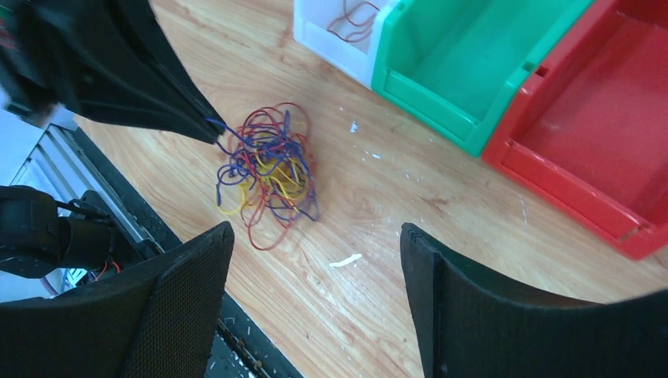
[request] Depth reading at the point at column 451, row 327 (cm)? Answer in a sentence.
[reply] It's about 8.7 cm away.
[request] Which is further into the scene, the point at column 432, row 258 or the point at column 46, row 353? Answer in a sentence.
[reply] The point at column 432, row 258 is farther.
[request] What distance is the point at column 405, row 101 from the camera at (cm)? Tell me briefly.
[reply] About 30.2 cm from the camera.
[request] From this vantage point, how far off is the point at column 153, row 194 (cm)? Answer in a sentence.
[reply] It's 45.7 cm away.
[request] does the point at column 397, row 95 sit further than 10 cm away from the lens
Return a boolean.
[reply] true
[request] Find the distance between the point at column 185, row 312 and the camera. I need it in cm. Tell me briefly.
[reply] Approximately 10.0 cm.
